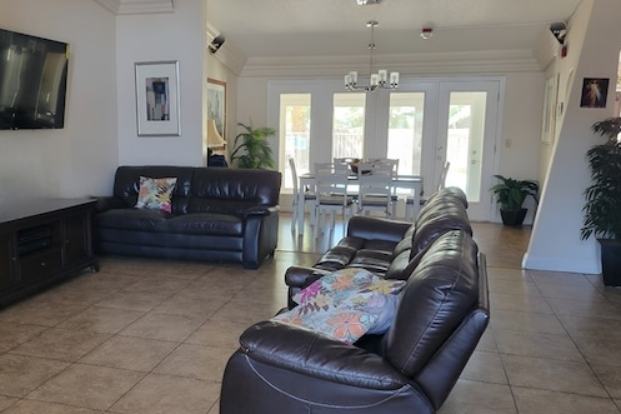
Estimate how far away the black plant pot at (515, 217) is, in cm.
750.4
